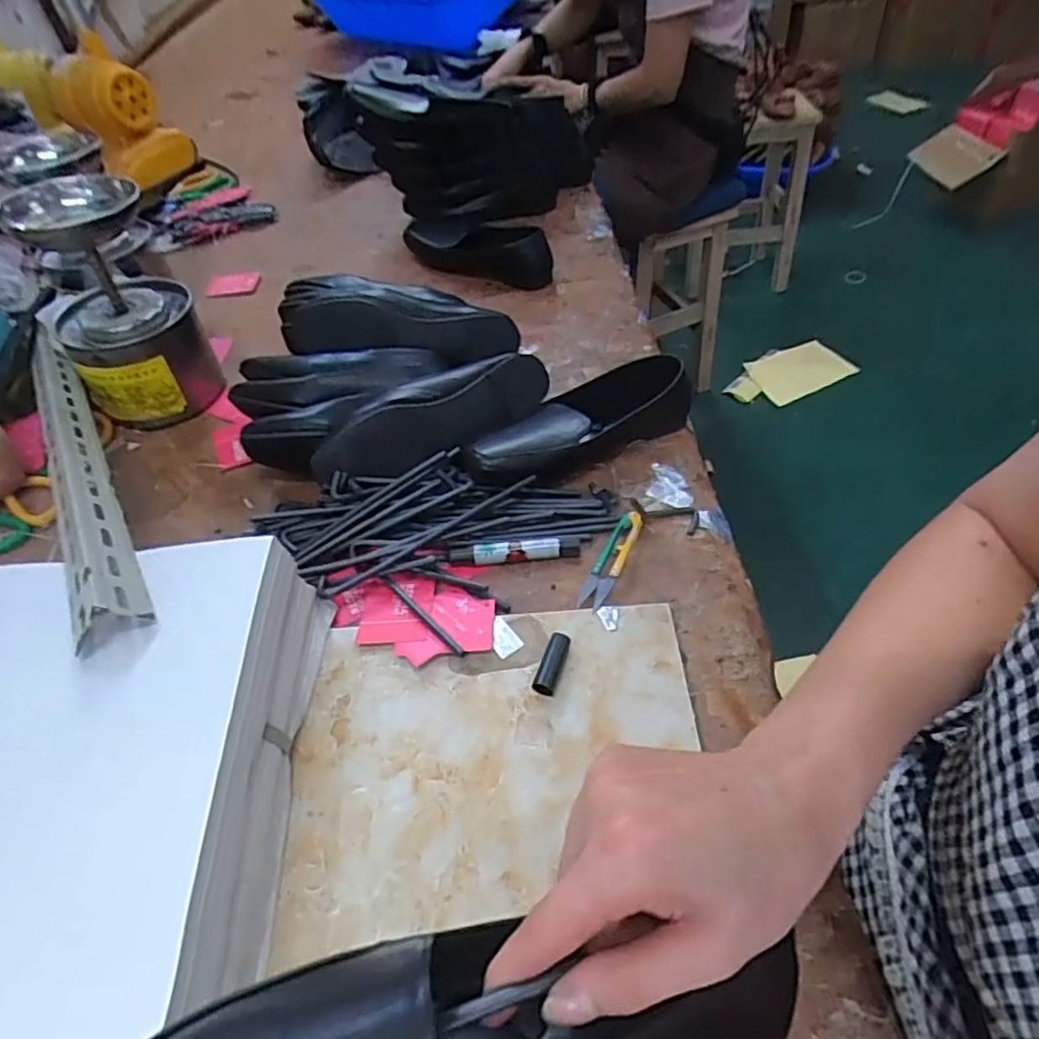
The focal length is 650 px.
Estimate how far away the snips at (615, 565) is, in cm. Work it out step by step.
Edges: (639, 509), (587, 606)
Actual span ≈ 9.0 cm
Span in the image = √((639 − 587)² + (606 − 509)²) = 110 px
Depth = focal length × actual span ÷ span in the image = 650 × 9.0 ÷ 110 = 53.2 cm
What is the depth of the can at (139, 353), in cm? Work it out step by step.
Edges: (98, 288), (156, 429)
Actual span ≈ 17.2 cm
Span in the image = √((156 − 98)² + (429 − 288)²) = 152 px
Depth = focal length × actual span ÷ span in the image = 650 × 17.2 ÷ 152 = 73.6 cm
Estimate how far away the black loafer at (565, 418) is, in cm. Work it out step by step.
Edges: (468, 470), (689, 380)
Actual span ≈ 22.6 cm
Span in the image = √((689 − 468)² + (470 − 380)²) = 239 px
Depth = focal length × actual span ÷ span in the image = 650 × 22.6 ÷ 239 = 61.5 cm
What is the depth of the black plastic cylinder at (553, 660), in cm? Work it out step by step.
Edges: (563, 633), (540, 695)
Actual span ≈ 4.7 cm
Span in the image = √((563 − 540)² + (695 − 633)²) = 66 px
Depth = focal length × actual span ÷ span in the image = 650 × 4.7 ÷ 66 = 46.3 cm
